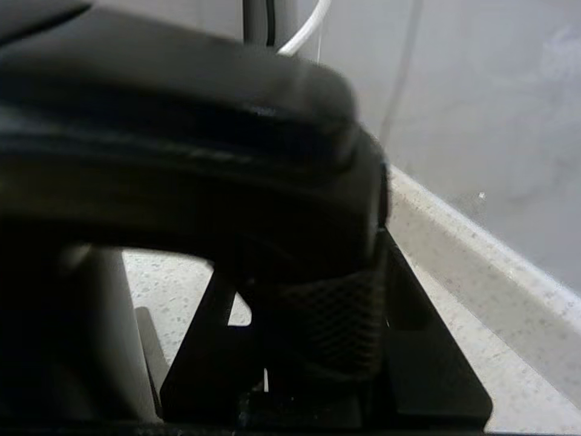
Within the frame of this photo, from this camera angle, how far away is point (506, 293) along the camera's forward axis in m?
0.230

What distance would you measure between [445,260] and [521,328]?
5.9 centimetres

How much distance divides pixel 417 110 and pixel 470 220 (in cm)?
8.1

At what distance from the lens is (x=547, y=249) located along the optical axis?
21.9 cm

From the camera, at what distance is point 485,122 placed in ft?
0.744

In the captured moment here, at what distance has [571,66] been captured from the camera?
0.604ft

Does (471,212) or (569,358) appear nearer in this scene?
(569,358)

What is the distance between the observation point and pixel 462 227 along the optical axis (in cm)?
25.5

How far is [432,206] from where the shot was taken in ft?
0.889

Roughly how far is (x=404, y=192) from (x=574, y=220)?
105 millimetres

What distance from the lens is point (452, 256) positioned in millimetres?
257

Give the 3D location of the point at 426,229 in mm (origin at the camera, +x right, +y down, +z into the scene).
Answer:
(93, 8, 270)

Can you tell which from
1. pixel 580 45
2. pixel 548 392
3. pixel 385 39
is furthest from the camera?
pixel 385 39

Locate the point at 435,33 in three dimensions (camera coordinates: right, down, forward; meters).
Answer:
(0.086, -0.110, 0.234)

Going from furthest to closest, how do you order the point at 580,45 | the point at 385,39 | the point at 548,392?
the point at 385,39
the point at 548,392
the point at 580,45

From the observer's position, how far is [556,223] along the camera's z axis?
0.211m

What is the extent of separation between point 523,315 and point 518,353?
26 mm

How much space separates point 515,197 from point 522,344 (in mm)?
85

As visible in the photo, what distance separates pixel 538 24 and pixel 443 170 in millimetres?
96

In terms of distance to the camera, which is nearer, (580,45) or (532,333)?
(580,45)

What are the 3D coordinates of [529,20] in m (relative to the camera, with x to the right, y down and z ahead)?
(0.116, -0.096, 0.192)

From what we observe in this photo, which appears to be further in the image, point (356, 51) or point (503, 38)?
point (356, 51)

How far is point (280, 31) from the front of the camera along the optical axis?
0.348 metres
